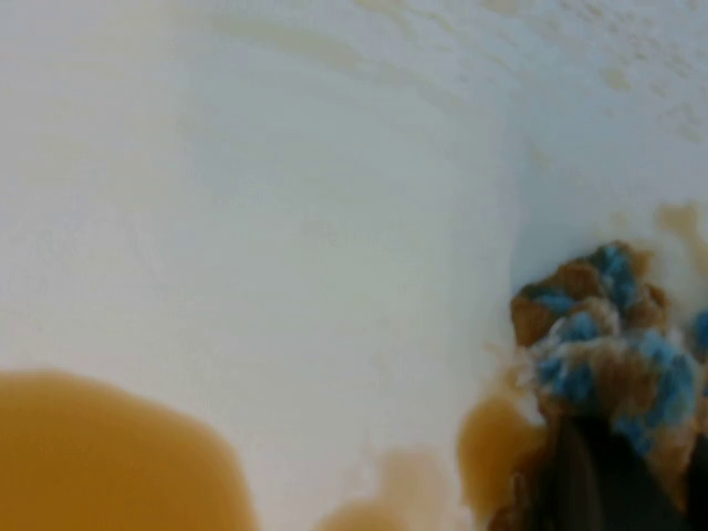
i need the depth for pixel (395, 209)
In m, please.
0.123 m
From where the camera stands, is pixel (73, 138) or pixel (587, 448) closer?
Pixel (587, 448)
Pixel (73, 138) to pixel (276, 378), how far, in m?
0.057 m
